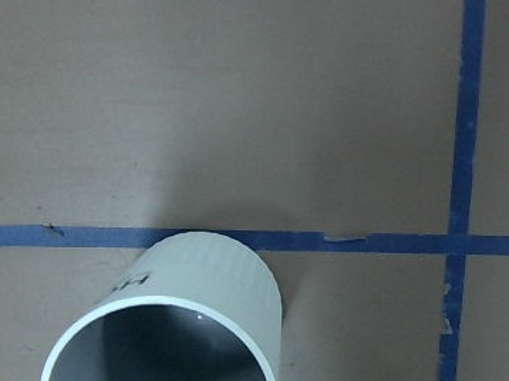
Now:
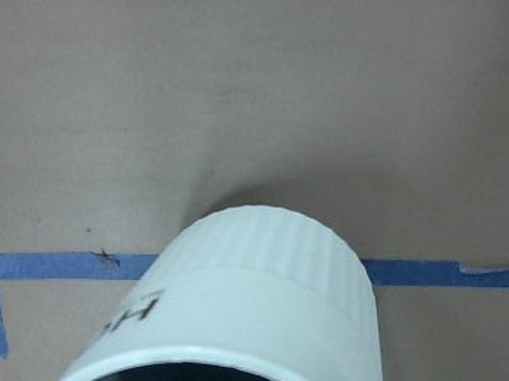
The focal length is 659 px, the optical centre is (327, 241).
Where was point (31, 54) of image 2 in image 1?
out of view
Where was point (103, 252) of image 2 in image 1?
[50, 225]
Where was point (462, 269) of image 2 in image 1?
[326, 238]
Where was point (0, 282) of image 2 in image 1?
out of view
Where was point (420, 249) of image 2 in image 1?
[294, 223]
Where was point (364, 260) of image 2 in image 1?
[253, 231]
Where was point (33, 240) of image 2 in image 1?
out of view
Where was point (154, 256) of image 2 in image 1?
[91, 228]
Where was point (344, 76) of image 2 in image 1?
[235, 93]
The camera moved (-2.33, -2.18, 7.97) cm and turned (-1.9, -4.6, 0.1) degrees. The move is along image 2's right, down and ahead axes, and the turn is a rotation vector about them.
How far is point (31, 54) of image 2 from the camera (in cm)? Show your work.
In image 1: out of view, so can't triangulate
Depth ~ 22.1 cm
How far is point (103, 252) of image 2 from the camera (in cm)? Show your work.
In image 1: (50, 225)
Lens distortion: small
Without the rotation = (50, 225) rotated by (1.9, 4.6, -0.1) degrees = (110, 204)
Disparity in y = 204 - 252 = -48 px
Pixels from centre = 204 - 241 = -37 px
Depth = (focal length * move down - pixels from centre * move ahead) / disparity = (659 * (-2.18) - (-37) * 7.97) / (-48) = (-1436.62 - (-294.89)) / (-48) = -1141.73 / (-48) = 23.8 cm
